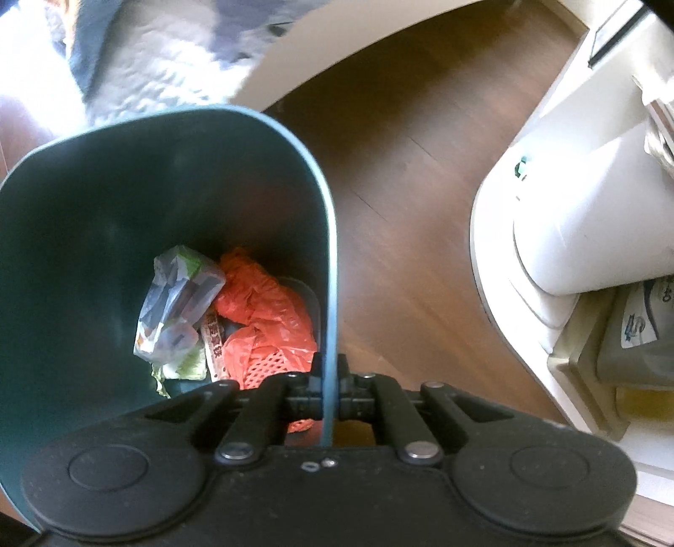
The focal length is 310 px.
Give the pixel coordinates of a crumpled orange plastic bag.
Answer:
(266, 312)

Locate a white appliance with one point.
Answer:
(590, 211)

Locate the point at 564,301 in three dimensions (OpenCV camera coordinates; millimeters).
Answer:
(322, 12, 332)

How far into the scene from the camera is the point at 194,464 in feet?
0.167

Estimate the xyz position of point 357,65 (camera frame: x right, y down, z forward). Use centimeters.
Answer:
(4.7, -30.5, 34.4)

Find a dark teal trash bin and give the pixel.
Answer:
(105, 202)

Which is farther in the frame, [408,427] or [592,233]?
[592,233]

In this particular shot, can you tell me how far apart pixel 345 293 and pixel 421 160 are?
186mm

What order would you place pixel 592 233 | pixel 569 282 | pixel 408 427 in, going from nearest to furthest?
pixel 408 427
pixel 592 233
pixel 569 282

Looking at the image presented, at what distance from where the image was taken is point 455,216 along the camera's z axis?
33.3cm

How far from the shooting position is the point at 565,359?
0.958 feet

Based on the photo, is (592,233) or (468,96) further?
(468,96)

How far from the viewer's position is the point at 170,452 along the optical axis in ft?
0.174

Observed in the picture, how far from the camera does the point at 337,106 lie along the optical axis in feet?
1.087

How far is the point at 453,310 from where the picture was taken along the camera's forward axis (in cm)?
31.5

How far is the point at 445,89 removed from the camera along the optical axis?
14.24 inches

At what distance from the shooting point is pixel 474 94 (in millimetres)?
371

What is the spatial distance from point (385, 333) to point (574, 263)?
0.226m

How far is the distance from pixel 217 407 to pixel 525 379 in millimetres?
375

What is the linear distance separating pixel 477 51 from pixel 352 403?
0.618 meters
